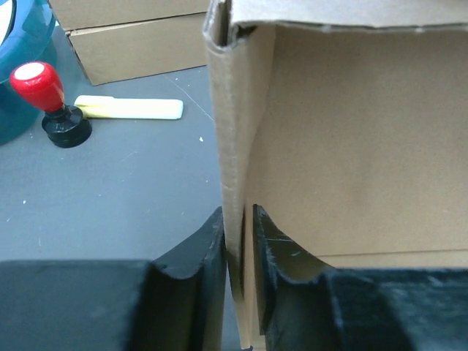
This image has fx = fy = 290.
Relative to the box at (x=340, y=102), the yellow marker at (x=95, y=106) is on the left in the image.
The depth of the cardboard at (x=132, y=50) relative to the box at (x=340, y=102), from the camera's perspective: farther.
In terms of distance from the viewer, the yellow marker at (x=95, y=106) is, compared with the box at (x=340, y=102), farther.
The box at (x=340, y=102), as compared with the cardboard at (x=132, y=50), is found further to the right in the image.
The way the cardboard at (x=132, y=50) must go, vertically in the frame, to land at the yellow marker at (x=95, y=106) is down.
